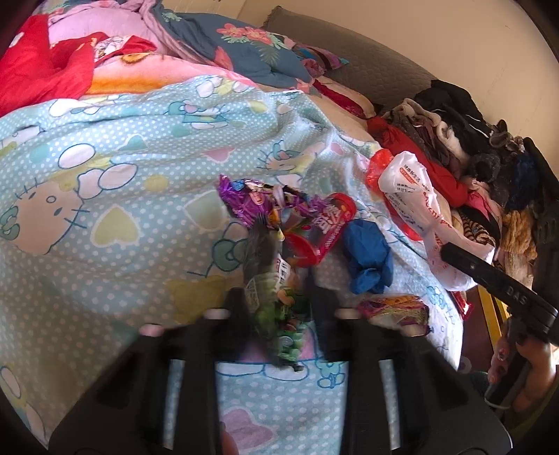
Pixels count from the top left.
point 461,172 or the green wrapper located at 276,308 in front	the green wrapper located at 276,308
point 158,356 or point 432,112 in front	point 158,356
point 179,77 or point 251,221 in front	point 251,221
